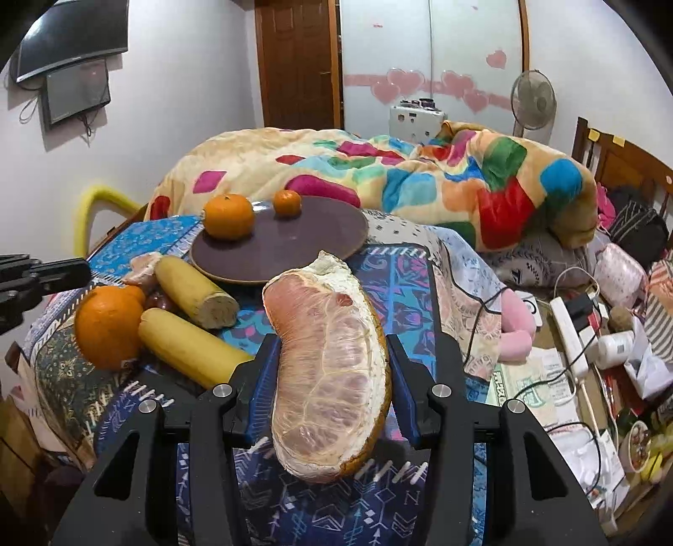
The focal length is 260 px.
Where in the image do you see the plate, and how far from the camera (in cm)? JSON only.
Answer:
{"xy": [295, 248], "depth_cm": 27.1}

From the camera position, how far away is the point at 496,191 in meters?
0.483

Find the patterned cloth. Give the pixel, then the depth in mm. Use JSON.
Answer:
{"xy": [404, 290], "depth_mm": 217}

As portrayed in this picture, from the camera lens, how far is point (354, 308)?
11.4cm

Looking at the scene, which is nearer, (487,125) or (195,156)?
(195,156)

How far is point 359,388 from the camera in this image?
9.0cm

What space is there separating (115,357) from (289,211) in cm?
25.9

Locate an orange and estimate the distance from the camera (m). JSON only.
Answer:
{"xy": [108, 326], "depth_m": 0.141}

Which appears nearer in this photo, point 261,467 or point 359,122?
point 261,467

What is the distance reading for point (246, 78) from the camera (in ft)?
6.621

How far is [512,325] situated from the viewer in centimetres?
35.8

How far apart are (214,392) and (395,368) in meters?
0.065

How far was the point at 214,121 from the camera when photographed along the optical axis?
5.792 feet

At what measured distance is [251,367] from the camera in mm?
91

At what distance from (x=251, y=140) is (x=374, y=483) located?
93.9 cm

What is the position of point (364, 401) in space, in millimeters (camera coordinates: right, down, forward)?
(13, 44, 86)

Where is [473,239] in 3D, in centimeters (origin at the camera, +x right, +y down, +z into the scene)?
(28.8, -7.8, 45.8)

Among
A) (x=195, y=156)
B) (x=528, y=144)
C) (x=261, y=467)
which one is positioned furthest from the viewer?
(x=195, y=156)

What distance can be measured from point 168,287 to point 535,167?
0.637 metres

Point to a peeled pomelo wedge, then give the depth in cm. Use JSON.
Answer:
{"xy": [328, 378], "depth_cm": 9.6}

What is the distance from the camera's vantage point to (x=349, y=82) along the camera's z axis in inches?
62.12
